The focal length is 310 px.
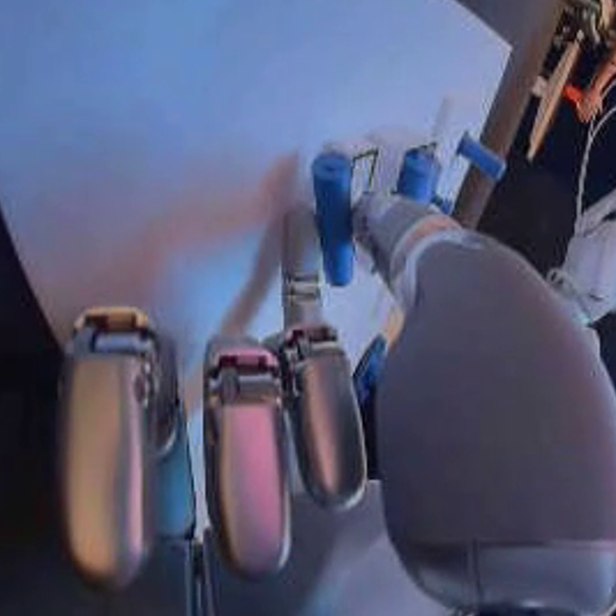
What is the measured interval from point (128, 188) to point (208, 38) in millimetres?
38

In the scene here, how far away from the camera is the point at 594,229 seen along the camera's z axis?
0.909 ft

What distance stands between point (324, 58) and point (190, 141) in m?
0.055

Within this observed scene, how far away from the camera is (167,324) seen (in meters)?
0.107

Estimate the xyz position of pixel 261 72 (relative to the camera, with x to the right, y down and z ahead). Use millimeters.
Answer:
(-16, -58, 86)

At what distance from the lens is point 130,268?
0.086 meters

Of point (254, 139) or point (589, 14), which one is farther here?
point (589, 14)

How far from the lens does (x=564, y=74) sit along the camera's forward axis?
3.221 ft

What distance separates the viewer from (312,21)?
0.088 meters

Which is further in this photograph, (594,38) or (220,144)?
(594,38)

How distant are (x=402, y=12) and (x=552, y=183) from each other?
2121mm

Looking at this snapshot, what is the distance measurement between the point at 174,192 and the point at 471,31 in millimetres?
215

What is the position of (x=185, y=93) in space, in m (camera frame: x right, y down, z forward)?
(-0.034, -0.045, 0.073)

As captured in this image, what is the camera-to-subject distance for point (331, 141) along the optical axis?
127mm

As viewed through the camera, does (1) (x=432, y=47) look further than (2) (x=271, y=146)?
Yes

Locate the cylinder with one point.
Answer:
[333, 183]

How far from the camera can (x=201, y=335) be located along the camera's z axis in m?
0.124

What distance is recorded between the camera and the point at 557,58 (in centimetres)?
98.9
